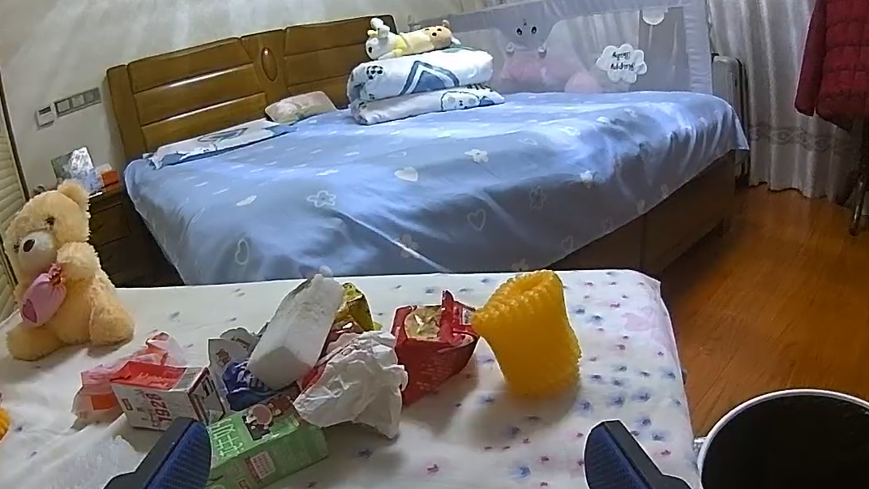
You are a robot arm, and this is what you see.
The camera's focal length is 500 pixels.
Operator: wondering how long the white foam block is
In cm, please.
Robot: 8.4 centimeters
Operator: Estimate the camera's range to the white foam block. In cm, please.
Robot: 30.6 centimeters
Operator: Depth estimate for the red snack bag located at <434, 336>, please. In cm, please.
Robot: 34.8 centimeters
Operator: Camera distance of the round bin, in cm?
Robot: 28.4 centimeters
